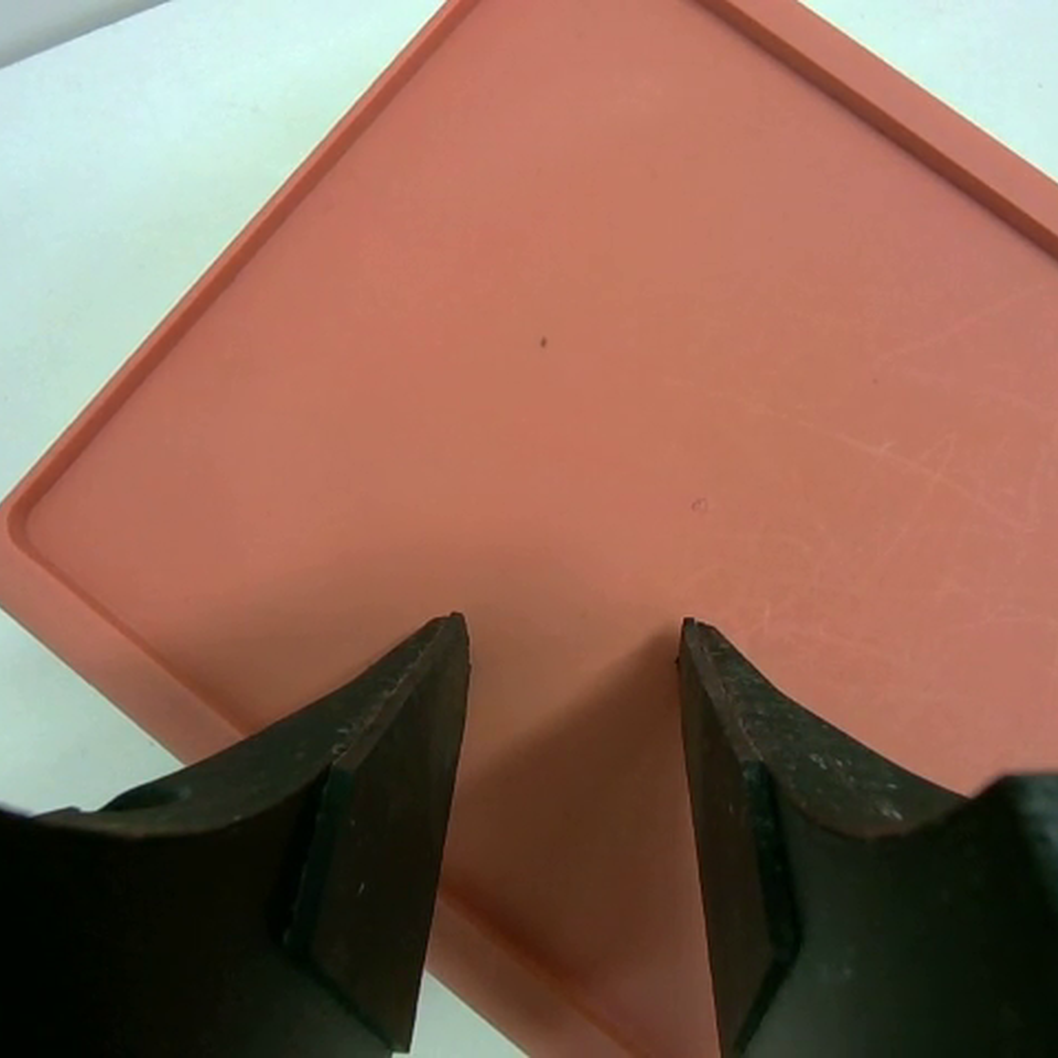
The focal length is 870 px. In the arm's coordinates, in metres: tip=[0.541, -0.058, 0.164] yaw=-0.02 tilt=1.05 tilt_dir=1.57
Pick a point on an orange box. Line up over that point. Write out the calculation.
Orange box: pixel (668, 375)
Going straight down, the gripper lands at: (571, 638)
Error right in the image ≈ 0.018 m
Error up in the image ≈ 0.048 m
Image right, in the arm's axes = (cos(yaw), sin(yaw)) = (cos(-0.02), sin(-0.02)) = (1.000, -0.020)
Image up, in the arm's axes = (-sin(yaw), cos(yaw)) = (0.020, 1.000)
Move = error right × image right + error up × image up = 0.018 × (1.000, -0.020) + 0.048 × (0.020, 1.000) = (0.019, 0.048) m
Goal = tip + move = (0.541, -0.058) + (0.019, 0.048) = (0.560, -0.010) m
Length of the move = √(0.019² + 0.048²) = 0.052 m
Lined up to begin with (within 0.02 m)? 0.052 ≥ 0.02, so no
